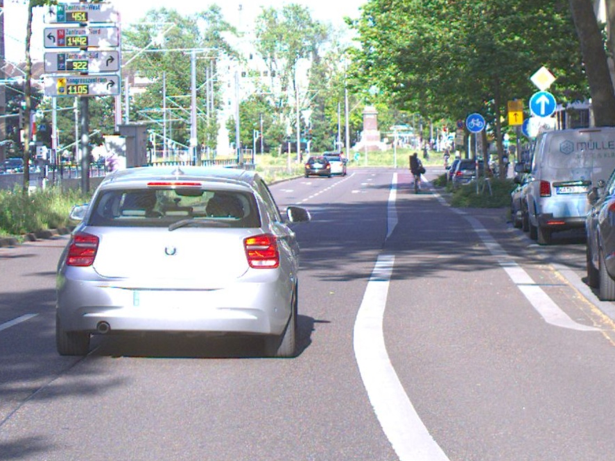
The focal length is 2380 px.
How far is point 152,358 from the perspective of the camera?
17.1m

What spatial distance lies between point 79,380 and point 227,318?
4.19 ft

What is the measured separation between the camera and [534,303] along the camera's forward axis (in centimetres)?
2473

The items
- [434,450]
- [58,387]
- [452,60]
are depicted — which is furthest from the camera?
[452,60]

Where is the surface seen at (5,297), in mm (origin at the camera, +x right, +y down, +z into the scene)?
(-3160, 694, 24843)

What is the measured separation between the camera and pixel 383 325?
2115 cm

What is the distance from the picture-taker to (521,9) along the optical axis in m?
79.2

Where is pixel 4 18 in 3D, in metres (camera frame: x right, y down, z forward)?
(-8.64, -6.01, 67.43)

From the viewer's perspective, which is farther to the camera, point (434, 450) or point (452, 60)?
point (452, 60)

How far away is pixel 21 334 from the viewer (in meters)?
19.6

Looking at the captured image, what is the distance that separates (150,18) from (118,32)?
2.73 ft

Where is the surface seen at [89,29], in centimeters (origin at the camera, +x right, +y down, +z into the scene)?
(-522, -479, 5675)

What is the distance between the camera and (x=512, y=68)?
74.9m

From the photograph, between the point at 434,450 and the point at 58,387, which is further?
the point at 58,387

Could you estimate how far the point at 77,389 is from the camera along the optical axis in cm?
1521

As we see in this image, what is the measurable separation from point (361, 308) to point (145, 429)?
10.7 meters

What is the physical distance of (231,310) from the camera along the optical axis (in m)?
16.4

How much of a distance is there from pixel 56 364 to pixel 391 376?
2.40 m

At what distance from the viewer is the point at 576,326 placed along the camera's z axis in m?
21.5

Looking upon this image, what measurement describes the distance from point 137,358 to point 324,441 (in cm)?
508

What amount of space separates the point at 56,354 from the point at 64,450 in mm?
5654

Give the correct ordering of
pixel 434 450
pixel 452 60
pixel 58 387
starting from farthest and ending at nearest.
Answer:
pixel 452 60, pixel 58 387, pixel 434 450
